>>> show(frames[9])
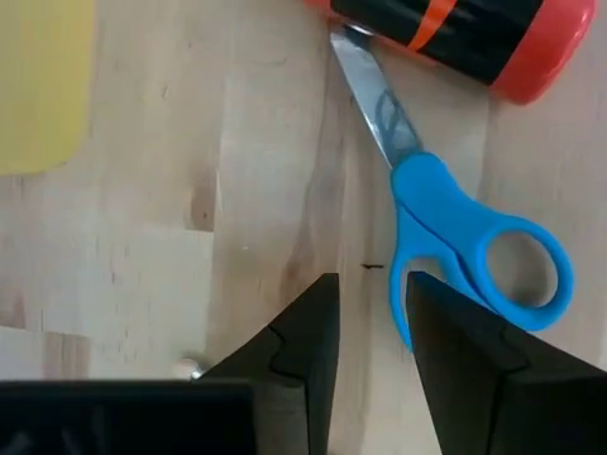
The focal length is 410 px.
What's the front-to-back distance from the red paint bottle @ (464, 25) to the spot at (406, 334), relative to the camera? about 33 mm
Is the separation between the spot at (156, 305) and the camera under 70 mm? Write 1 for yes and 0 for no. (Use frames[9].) 0
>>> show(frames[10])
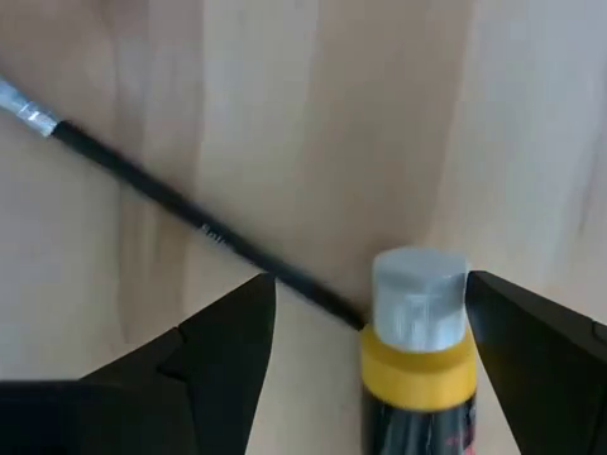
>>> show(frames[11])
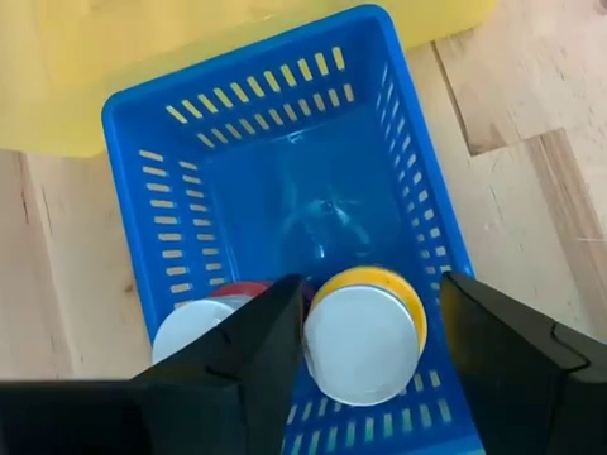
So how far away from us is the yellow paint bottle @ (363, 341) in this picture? about 93 mm
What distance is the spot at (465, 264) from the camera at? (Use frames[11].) about 129 mm
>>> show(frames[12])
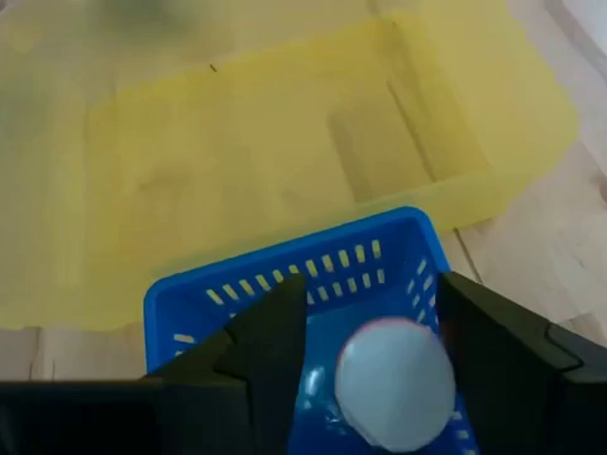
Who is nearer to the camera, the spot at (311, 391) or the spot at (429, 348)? the spot at (429, 348)
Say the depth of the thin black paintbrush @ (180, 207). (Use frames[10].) about 125 mm
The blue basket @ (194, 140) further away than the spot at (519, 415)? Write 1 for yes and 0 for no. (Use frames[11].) 1
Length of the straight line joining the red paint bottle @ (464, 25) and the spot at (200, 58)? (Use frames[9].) about 89 mm
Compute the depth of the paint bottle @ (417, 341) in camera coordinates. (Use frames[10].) about 113 mm
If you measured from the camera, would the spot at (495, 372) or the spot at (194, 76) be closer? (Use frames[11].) the spot at (495, 372)
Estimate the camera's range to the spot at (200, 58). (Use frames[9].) about 146 mm
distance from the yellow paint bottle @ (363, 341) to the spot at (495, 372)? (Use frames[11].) about 28 mm
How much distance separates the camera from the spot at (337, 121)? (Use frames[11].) about 199 mm
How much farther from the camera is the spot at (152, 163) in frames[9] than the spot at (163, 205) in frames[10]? 27 mm
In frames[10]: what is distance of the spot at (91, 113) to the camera about 120 mm
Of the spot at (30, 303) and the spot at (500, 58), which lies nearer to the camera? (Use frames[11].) the spot at (500, 58)
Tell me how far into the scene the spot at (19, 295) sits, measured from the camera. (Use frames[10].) about 132 mm
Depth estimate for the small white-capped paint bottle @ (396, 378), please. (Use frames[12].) about 91 mm
